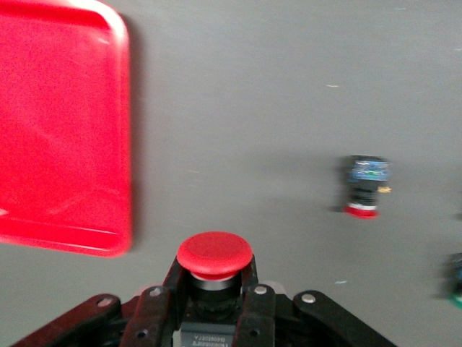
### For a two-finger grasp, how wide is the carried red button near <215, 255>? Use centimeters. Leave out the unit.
3.9

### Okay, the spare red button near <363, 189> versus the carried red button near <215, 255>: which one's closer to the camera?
carried red button

